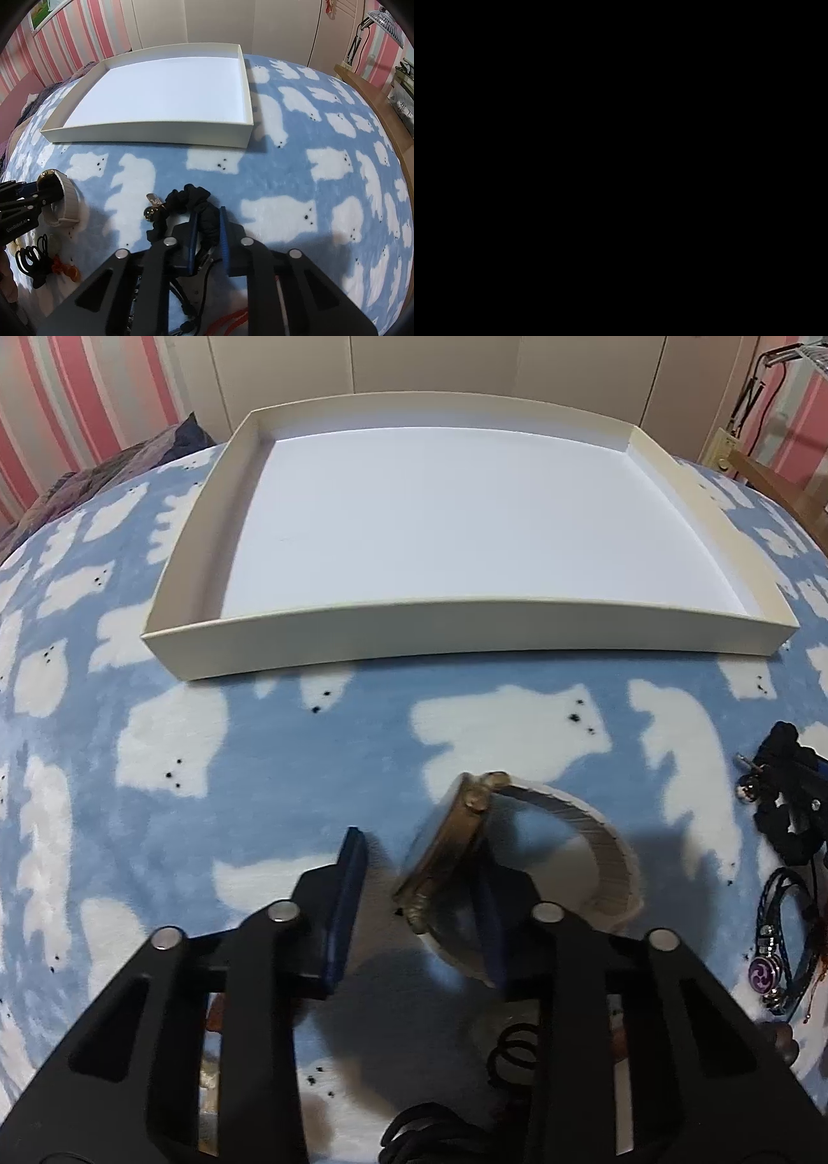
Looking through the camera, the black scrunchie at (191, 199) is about 4 inches away.
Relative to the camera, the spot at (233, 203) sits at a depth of 5 inches.
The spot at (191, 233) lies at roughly 3 inches from the camera.
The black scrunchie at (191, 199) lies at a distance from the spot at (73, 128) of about 7 inches.
